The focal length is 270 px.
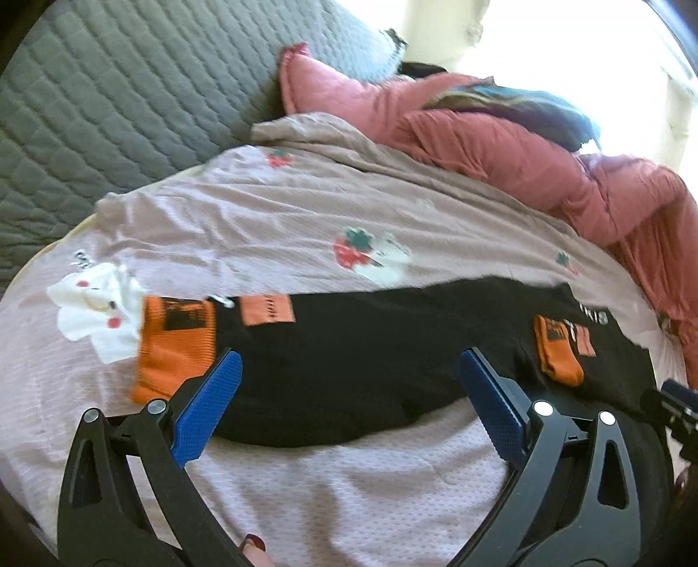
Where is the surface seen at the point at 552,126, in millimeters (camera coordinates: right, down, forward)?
(502, -375, 437)

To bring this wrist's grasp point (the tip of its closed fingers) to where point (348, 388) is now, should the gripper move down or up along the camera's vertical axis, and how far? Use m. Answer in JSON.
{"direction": "down", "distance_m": 0.037}

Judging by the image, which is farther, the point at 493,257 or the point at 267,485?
the point at 493,257

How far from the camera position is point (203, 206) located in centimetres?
27.2

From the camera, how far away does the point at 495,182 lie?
47.8cm

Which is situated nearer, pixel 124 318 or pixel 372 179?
pixel 124 318

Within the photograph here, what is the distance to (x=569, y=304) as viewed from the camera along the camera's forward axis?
0.977ft

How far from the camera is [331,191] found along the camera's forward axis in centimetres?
35.4

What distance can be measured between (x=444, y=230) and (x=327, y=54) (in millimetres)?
760

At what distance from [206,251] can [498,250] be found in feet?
1.270

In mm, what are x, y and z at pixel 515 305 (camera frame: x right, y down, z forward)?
(194, 31, 268)

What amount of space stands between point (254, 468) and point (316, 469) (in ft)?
0.115

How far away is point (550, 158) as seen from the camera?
0.427 metres

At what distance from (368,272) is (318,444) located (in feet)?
0.590

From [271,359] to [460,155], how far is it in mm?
493

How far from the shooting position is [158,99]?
0.925 ft

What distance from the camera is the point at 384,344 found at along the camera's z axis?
202mm

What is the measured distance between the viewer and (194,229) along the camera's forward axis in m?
0.258

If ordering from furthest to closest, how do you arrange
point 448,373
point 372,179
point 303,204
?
1. point 372,179
2. point 303,204
3. point 448,373

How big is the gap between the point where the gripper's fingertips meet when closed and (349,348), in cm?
6.6

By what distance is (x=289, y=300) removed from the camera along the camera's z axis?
22.0cm

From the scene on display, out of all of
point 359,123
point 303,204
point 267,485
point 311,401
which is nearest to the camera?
point 267,485

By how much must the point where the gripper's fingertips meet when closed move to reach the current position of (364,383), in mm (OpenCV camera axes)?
(12, 35, 40)

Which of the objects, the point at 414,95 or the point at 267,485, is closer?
the point at 267,485

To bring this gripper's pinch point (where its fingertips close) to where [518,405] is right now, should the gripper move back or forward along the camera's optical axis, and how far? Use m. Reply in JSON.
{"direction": "back", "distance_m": 0.065}

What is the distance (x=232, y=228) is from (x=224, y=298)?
0.401ft

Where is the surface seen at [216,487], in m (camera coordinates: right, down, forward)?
(-0.070, 0.111, 0.097)
